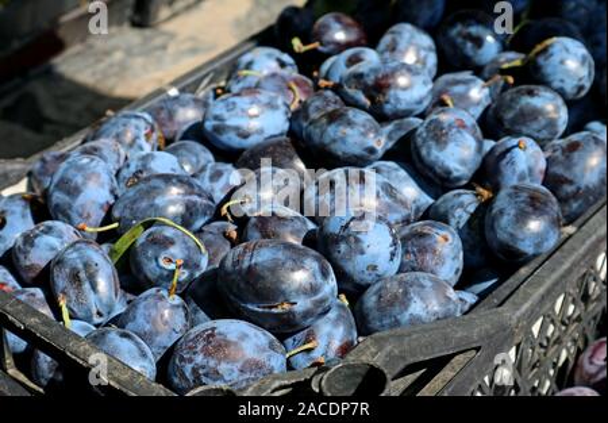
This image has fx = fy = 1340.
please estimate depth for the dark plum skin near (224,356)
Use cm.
roughly 49.8 cm

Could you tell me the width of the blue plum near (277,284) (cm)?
roughly 3.4 cm

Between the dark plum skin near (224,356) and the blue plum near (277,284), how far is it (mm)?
roughly 35 mm

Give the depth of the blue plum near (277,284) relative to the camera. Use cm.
roughly 51.2 cm

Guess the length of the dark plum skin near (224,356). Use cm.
roughly 4.3 cm

